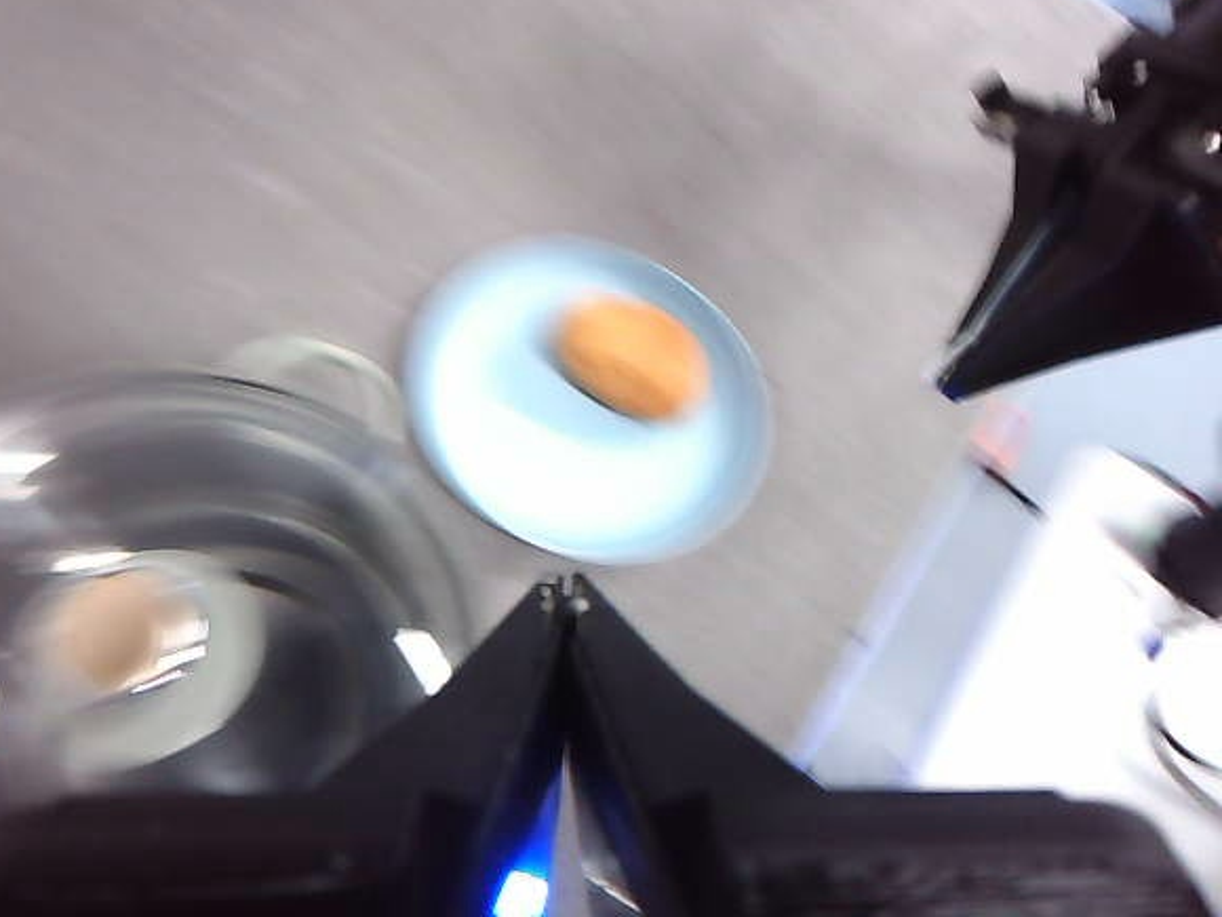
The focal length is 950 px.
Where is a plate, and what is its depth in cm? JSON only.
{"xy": [508, 435], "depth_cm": 53.5}
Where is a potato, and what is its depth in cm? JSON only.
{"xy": [633, 357], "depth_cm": 53.3}
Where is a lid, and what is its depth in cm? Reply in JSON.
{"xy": [150, 603], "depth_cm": 30.6}
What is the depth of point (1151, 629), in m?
0.543
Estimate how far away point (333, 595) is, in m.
0.408
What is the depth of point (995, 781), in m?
0.492
